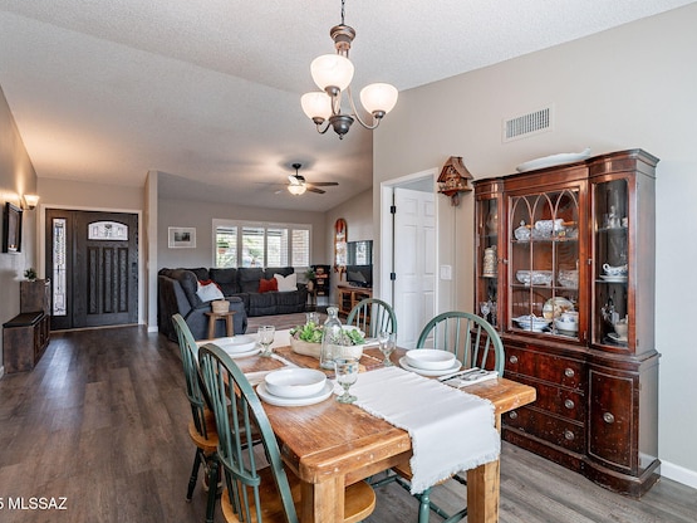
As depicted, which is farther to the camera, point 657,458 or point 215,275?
point 215,275

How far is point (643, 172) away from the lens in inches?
81.8

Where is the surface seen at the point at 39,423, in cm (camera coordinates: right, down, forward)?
(-231, 121, 296)

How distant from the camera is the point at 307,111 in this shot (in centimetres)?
225

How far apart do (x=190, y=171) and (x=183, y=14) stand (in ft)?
14.8

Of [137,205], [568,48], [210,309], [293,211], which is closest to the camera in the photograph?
[568,48]

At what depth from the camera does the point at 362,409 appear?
1330mm

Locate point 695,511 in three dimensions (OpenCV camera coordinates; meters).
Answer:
(1.75, 1.25, 1.89)

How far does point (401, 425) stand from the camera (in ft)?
3.95

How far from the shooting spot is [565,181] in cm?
234

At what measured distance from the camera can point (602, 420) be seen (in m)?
2.12

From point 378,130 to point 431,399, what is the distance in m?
3.44

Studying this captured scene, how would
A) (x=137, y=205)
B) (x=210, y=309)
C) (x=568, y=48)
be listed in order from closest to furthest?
(x=568, y=48), (x=210, y=309), (x=137, y=205)

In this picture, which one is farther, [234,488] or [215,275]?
[215,275]

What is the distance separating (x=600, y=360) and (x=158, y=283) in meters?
6.39

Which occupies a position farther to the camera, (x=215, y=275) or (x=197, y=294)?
(x=215, y=275)

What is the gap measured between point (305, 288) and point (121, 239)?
3.83m

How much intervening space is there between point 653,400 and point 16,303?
654 cm

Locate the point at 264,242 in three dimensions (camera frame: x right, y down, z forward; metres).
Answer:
(-2.03, -0.47, 9.40)

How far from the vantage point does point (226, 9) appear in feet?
8.06

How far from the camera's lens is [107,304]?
6.94 metres

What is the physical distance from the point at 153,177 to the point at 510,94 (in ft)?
18.8

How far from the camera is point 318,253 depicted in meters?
10.1
